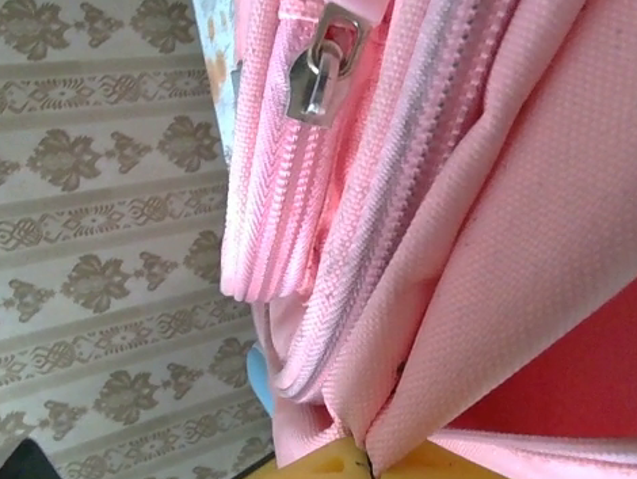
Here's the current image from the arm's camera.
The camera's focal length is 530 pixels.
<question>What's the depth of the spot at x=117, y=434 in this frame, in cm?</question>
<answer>63.9 centimeters</answer>
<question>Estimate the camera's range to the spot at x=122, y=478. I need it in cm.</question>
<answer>64.2 centimeters</answer>
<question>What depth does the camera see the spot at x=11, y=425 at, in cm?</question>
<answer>59.5 centimeters</answer>
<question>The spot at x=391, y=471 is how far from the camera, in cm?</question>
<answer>7.4 centimeters</answer>
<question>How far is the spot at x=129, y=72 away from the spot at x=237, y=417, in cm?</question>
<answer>44.4 centimeters</answer>
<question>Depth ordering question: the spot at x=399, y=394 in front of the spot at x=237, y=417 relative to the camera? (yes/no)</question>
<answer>yes</answer>
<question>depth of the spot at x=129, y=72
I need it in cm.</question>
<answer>63.8 centimeters</answer>
